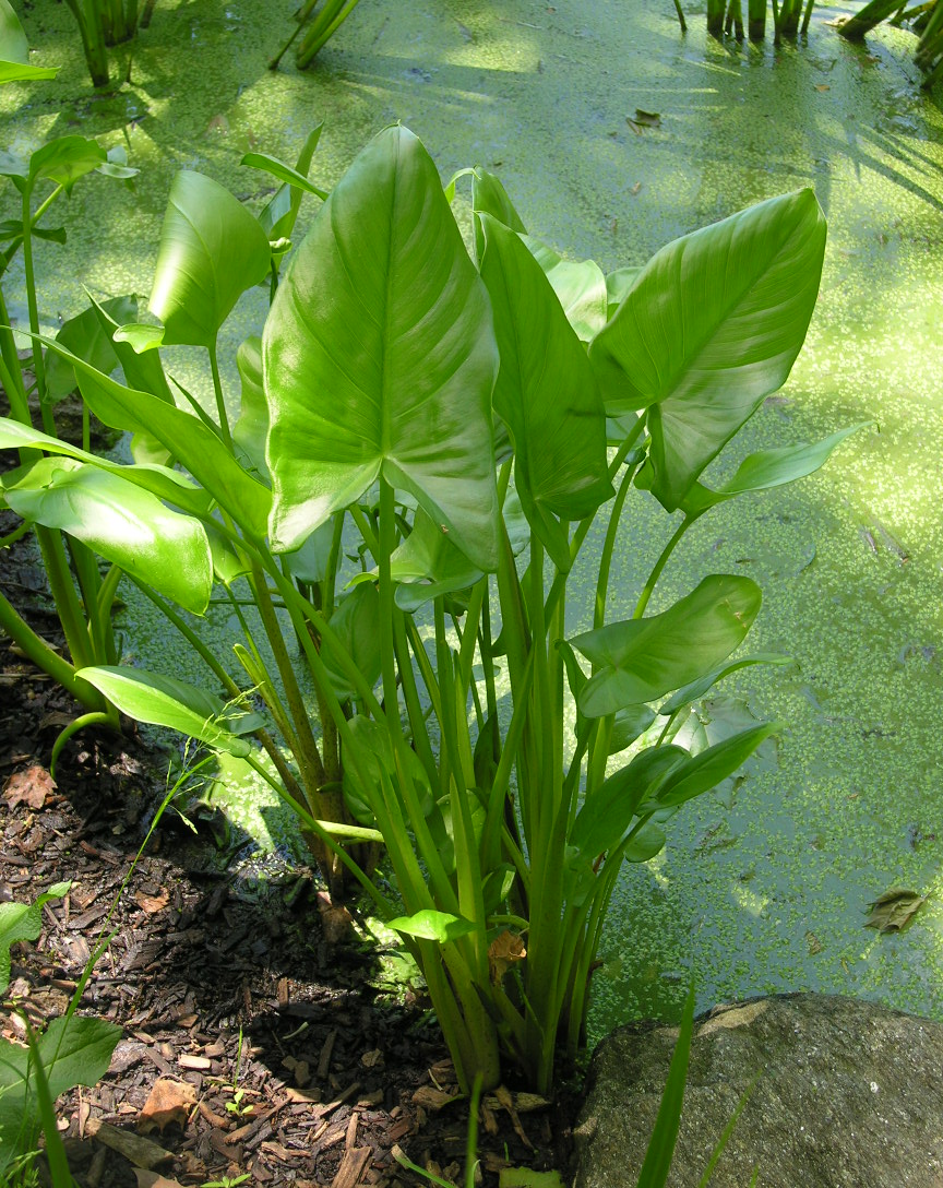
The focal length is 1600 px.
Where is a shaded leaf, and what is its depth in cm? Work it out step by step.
Pixel: (172, 705)
Edge pixels: (80, 670), (248, 744)
Apparent size = sqrt((248 - 80)^2 + (744 - 670)^2) = 184 px
Real size ≈ 10.8 cm
Distance from the camera = focal length * real size / apparent size = 1600 * 10.8 / 184 = 93.9 cm
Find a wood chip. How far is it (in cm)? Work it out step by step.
Pixel: (129, 1144)
Edge pixels: (88, 1125), (165, 1161)
Apparent size = sqrt((165 - 88)^2 + (1161 - 1125)^2) = 85 px
Real size ≈ 5.4 cm
Distance from the camera = focal length * real size / apparent size = 1600 * 5.4 / 85 = 101.6 cm
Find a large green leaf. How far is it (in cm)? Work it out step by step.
Pixel: (384, 355)
Edge pixels: (380, 134), (388, 480)
Apparent size = sqrt((388 - 380)^2 + (480 - 134)^2) = 346 px
Real size ≈ 17.2 cm
Distance from the camera = focal length * real size / apparent size = 1600 * 17.2 / 346 = 79.5 cm
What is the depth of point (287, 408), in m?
0.799
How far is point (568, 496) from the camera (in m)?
0.897
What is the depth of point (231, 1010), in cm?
113.2
